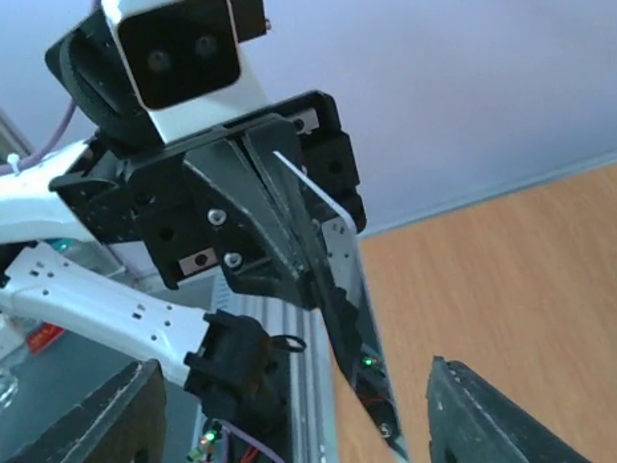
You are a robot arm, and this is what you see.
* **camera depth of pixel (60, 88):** 65.1 cm
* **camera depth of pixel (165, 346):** 48.2 cm
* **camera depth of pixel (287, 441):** 56.2 cm
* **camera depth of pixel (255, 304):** 73.3 cm
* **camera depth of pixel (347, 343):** 15.1 cm
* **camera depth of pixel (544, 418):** 49.4 cm
